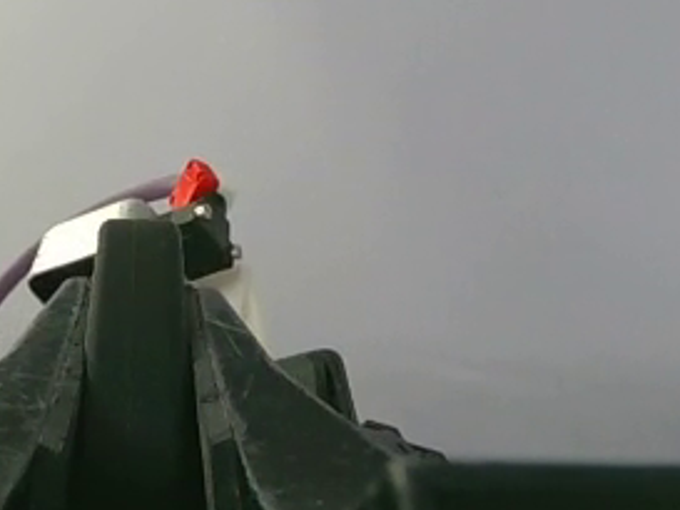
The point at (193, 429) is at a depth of 103 millimeters.
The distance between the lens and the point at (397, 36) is 769 millimeters.
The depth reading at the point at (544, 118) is 784 millimeters.
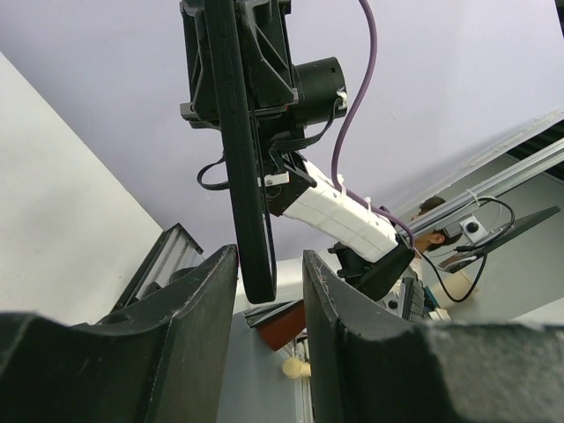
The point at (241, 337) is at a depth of 801 millimeters.
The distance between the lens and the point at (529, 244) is 2798 millimeters.
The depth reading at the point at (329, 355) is 69 millimeters.
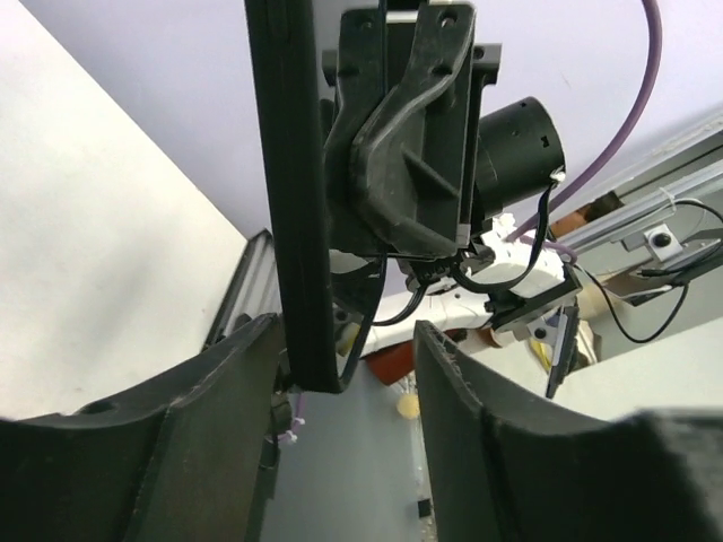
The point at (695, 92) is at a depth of 701 millimeters.
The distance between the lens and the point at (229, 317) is 590 millimeters.
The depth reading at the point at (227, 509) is 102 millimeters.
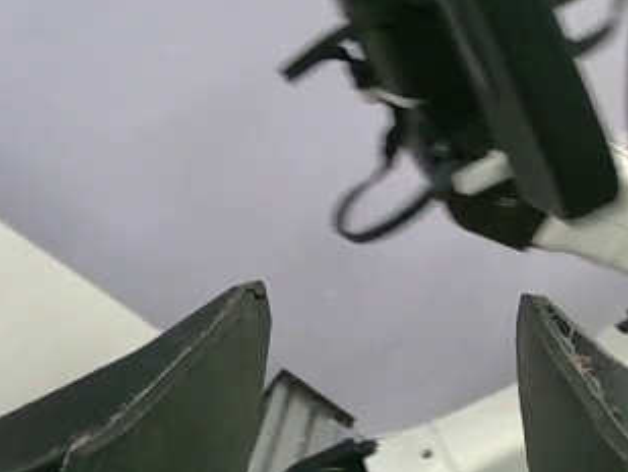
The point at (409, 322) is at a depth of 806 millimeters.
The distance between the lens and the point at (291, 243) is 786 millimeters.
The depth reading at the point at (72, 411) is 92 millimeters.
